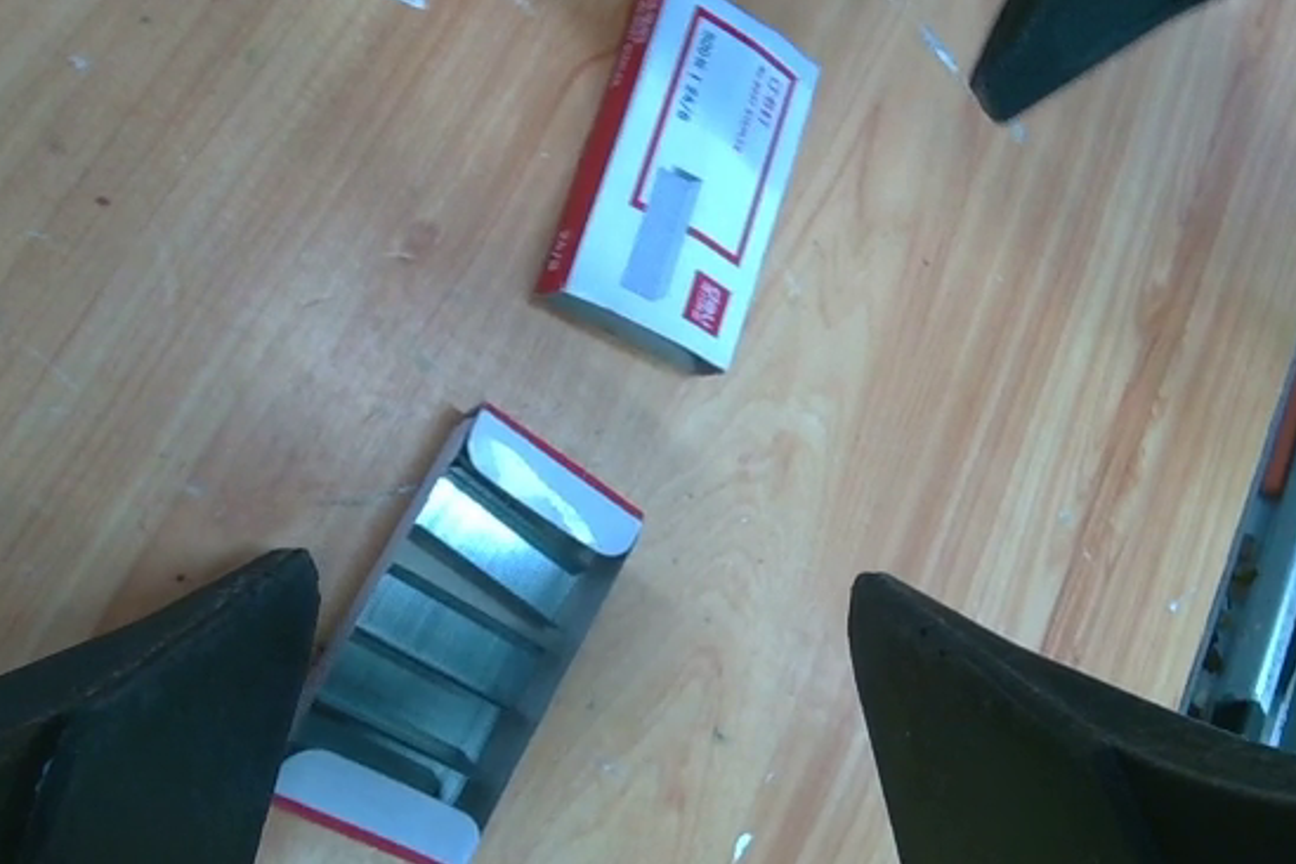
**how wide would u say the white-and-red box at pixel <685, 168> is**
4.1 cm

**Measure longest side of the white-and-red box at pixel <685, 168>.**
6.8 cm

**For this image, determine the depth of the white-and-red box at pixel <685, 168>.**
17.3 cm

